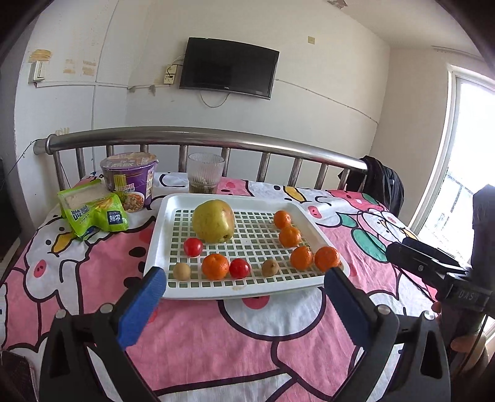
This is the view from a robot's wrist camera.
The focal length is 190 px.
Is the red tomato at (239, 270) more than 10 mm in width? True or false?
True.
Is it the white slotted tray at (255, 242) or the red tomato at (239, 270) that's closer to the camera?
red tomato
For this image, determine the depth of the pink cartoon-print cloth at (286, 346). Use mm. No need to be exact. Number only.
188
